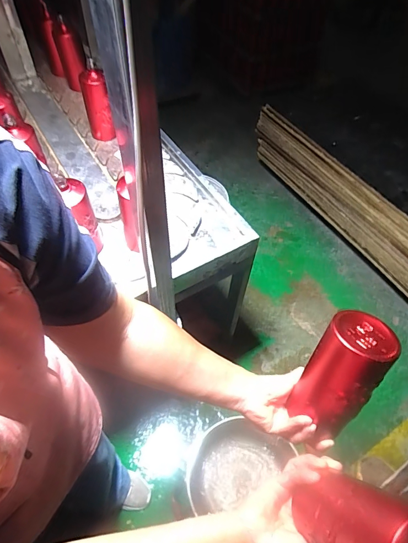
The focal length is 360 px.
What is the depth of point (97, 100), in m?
0.980
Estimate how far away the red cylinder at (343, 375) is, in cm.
47.5
